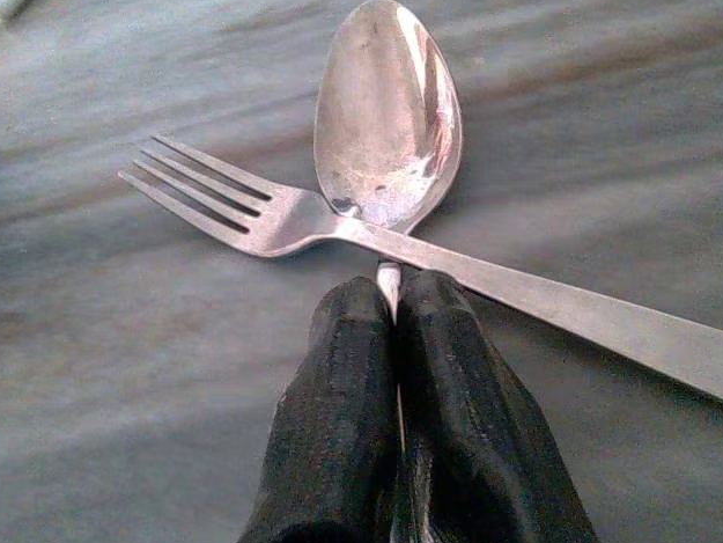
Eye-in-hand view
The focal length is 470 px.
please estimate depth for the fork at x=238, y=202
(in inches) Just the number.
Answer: 5
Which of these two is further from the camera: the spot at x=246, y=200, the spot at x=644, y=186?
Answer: spot at x=246, y=200
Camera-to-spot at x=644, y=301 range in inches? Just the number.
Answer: 4
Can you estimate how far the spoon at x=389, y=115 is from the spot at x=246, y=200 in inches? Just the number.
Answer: 2
